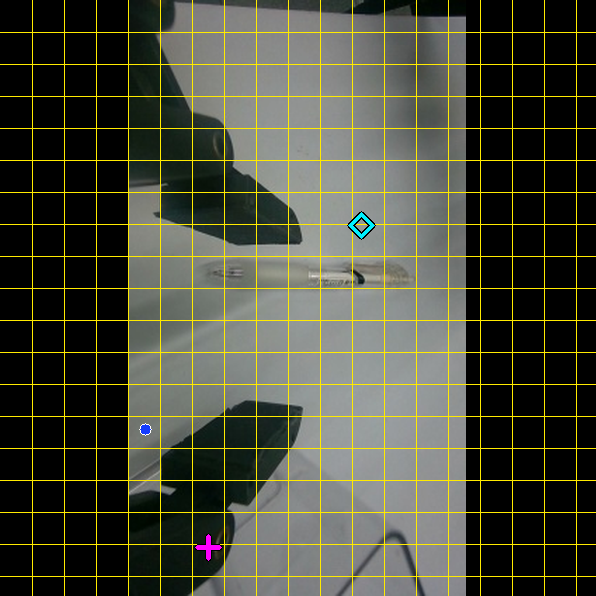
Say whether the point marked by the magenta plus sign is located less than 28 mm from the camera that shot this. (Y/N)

N.

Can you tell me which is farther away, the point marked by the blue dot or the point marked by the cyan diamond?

The point marked by the cyan diamond is farther.

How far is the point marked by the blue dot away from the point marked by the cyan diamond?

It comes to 174 mm.

